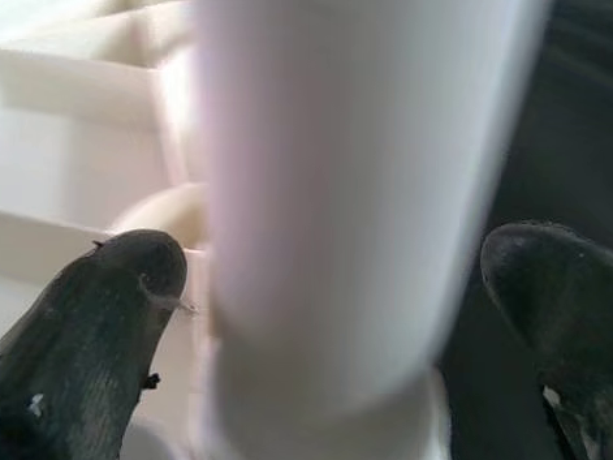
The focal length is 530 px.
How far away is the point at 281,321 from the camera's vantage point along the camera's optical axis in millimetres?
81

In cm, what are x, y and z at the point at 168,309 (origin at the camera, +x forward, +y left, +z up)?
(8.6, 2.2, -1.3)

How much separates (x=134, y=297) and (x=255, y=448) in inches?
1.43

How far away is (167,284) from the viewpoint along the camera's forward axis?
0.085 meters

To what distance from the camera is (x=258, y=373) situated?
0.089 meters

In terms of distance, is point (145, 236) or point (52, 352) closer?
point (52, 352)

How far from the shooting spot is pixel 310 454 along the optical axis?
0.301 feet

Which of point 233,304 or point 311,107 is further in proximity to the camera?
point 233,304

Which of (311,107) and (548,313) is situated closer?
(311,107)

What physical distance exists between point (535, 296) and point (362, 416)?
34mm

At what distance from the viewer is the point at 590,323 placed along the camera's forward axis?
74 mm

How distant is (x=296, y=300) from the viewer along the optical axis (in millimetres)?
78

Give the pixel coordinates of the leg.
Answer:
(344,153)

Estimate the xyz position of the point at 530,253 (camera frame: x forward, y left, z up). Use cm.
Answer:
(8.7, -3.7, -0.4)

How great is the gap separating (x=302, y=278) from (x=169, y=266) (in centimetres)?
2.3

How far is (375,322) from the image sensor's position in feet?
0.272

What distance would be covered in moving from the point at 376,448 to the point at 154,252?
0.050 metres

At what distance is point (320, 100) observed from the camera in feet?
0.190
